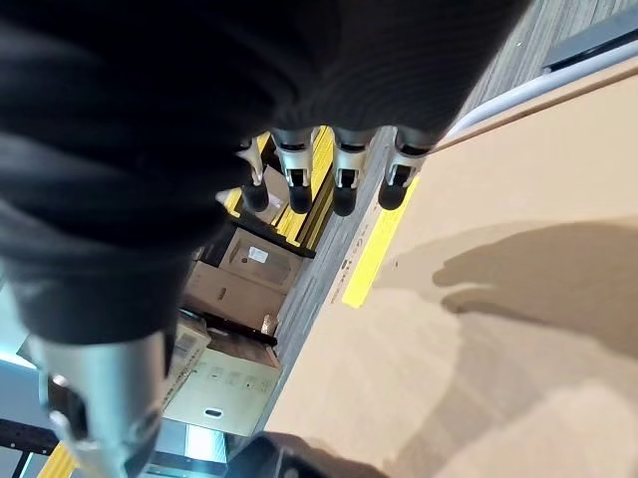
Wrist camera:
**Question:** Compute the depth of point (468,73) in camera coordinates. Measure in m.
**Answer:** 0.084

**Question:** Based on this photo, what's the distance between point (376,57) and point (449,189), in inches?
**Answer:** 8.3

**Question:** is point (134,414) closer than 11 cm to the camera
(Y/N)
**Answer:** Y.

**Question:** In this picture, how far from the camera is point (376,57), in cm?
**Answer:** 7.4

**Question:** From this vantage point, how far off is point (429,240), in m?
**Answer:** 0.250

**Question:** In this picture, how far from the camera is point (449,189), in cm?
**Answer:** 25.9

